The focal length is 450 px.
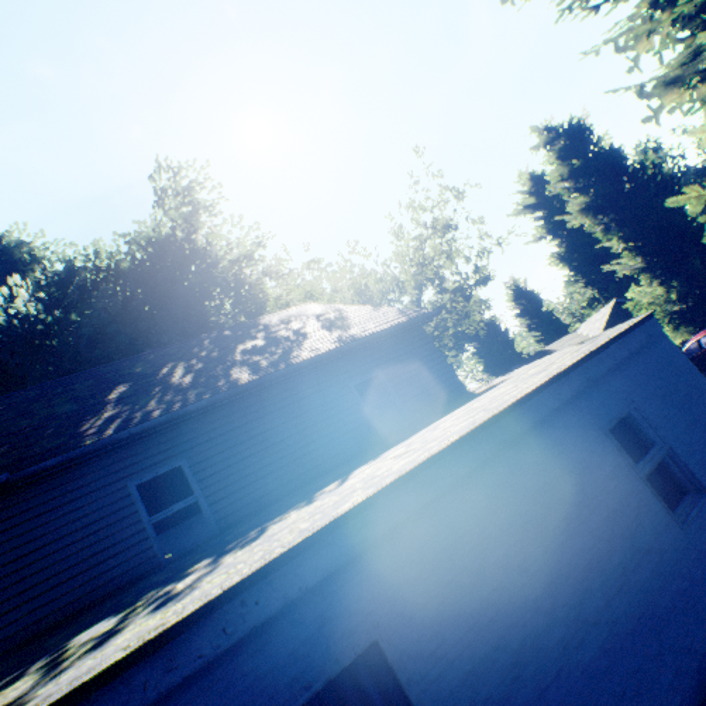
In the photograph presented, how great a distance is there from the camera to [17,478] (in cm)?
754

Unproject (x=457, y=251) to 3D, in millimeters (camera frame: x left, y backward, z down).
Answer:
(-5130, -21699, -4959)

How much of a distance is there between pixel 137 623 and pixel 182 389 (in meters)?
6.78

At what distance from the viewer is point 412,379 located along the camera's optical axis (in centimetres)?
1175

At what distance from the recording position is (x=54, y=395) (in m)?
12.2

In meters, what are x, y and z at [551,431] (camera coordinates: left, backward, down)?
(-2.56, -5.68, 1.01)

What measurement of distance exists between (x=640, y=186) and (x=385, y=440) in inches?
888

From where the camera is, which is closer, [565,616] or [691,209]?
[565,616]

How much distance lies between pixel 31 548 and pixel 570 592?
7904mm

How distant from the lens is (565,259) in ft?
163

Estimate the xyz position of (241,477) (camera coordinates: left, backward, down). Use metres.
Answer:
(2.18, -9.10, 2.45)

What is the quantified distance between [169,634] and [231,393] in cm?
636

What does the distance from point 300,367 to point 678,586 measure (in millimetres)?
7598

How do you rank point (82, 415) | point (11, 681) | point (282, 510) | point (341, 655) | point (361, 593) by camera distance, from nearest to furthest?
point (341, 655) < point (361, 593) < point (11, 681) < point (282, 510) < point (82, 415)

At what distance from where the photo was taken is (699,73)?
724cm

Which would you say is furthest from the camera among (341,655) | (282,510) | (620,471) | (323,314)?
(323,314)

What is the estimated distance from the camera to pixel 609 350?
689cm

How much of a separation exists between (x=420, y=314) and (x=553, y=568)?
870 centimetres

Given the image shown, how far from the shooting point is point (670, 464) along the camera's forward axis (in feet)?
21.6

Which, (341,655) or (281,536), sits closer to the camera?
(341,655)

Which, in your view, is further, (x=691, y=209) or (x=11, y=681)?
(x=691, y=209)

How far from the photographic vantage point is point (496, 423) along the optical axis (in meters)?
5.38

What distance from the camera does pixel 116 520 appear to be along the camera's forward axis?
804cm
